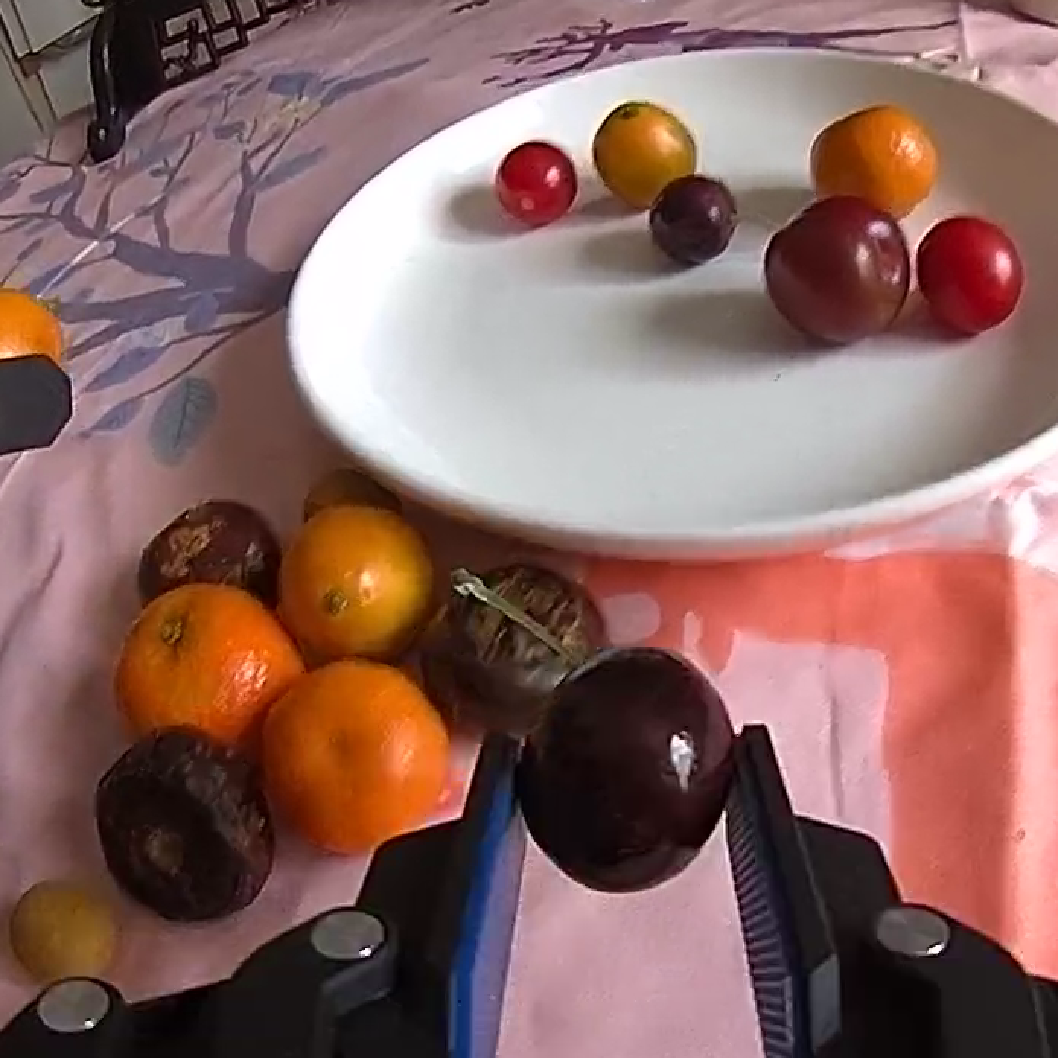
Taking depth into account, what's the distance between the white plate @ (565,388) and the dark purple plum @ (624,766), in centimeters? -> 16.6 cm
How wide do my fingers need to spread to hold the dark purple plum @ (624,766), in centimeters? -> 2.4 cm
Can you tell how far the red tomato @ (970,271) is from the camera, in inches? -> 9.1 in
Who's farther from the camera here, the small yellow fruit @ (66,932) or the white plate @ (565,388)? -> The white plate
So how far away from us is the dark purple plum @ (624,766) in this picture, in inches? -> 4.1 in
